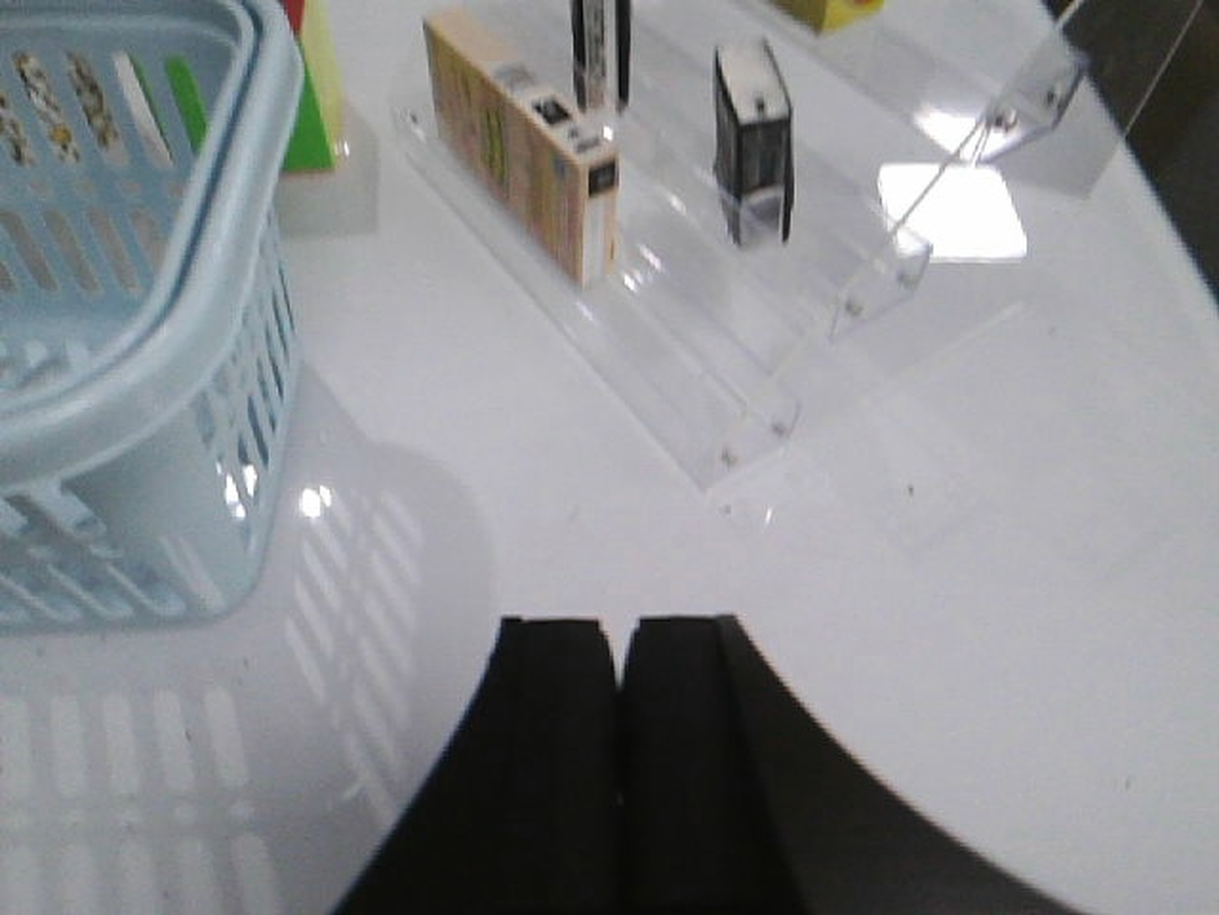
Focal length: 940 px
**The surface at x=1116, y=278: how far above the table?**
Approximately 0.000 m.

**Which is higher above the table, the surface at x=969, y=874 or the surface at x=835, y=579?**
The surface at x=969, y=874.

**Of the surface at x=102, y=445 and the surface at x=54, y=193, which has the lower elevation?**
The surface at x=54, y=193.

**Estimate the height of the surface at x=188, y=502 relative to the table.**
Approximately 0.101 m.

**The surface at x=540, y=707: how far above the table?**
Approximately 0.278 m.

